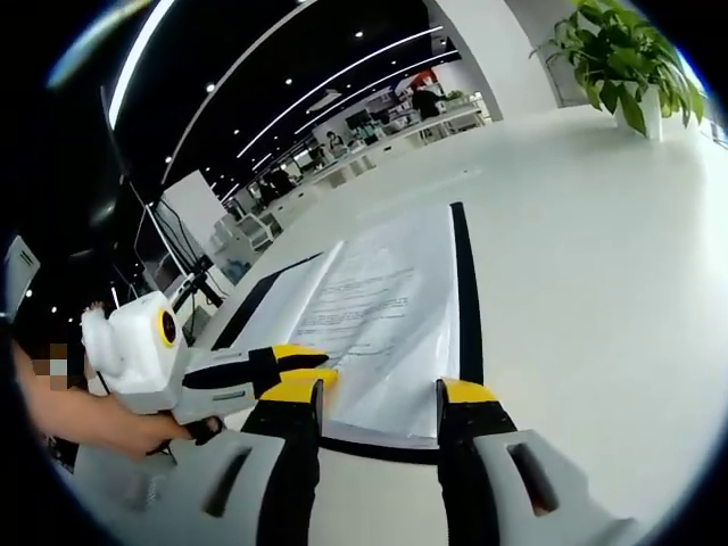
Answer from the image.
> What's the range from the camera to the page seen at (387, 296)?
227 mm
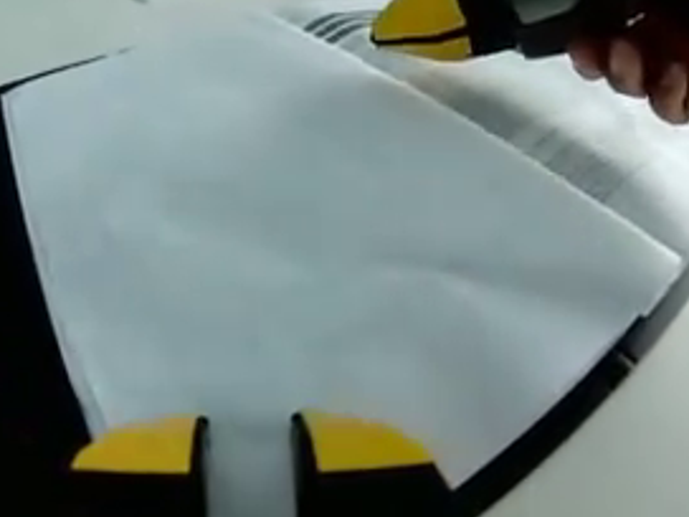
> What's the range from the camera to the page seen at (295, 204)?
190 mm
